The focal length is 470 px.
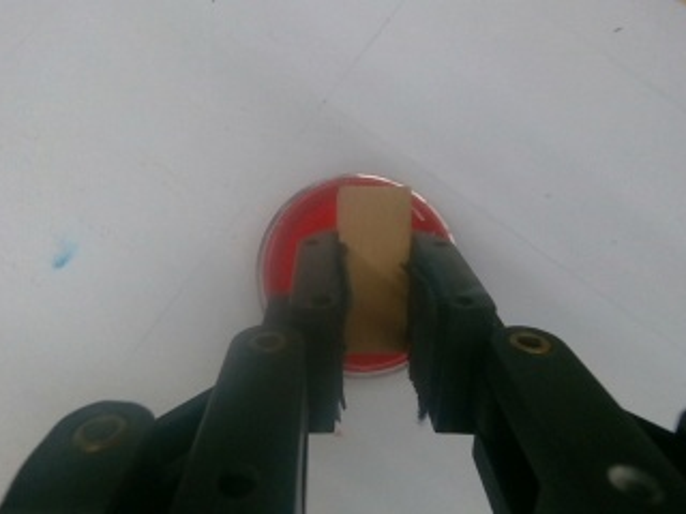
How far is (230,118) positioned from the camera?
20.1 centimetres

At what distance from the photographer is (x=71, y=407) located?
17.6 cm

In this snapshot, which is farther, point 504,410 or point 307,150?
point 307,150

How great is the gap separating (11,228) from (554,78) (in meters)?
0.25

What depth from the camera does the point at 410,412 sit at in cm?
19.1

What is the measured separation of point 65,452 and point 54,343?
148 mm

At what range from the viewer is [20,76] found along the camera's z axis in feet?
0.63

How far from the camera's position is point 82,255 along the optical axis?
0.18 m

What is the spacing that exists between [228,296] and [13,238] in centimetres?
8.9

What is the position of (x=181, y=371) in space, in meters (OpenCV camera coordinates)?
(-0.064, 0.045, 0.183)

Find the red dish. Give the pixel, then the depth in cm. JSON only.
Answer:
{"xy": [314, 213], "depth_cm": 18.4}

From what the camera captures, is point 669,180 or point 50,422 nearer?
point 50,422

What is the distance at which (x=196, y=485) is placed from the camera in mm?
48

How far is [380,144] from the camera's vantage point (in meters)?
0.21

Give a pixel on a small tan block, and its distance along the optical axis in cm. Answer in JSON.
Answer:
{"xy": [374, 230], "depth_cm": 9.4}

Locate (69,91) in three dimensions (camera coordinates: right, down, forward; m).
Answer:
(-0.116, -0.071, 0.194)

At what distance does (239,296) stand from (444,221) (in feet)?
0.31

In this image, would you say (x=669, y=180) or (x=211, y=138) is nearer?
(x=211, y=138)

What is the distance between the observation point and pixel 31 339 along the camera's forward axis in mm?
178
